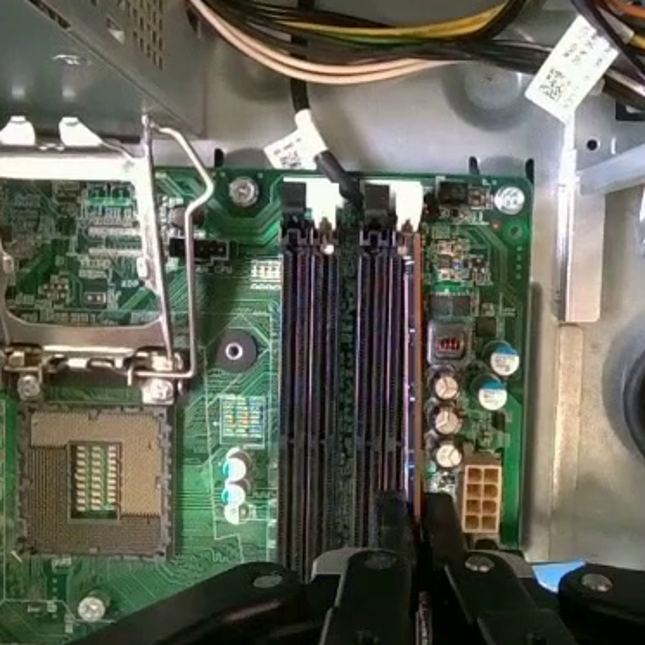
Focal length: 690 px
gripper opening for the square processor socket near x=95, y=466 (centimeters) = 4
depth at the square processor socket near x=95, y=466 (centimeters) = 19
